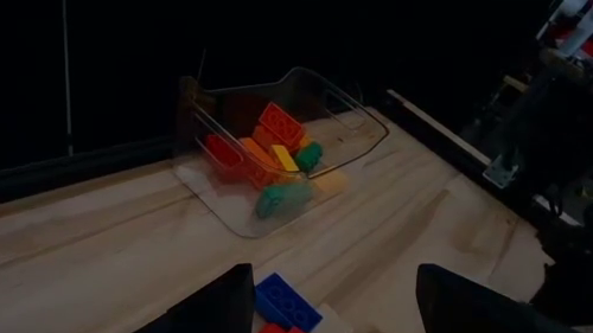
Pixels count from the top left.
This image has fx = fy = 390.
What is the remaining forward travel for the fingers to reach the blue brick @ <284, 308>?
Approximately 20.7 centimeters
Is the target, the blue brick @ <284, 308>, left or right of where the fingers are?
Left
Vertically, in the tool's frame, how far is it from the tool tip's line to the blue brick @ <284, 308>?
Down by 14.4 centimeters
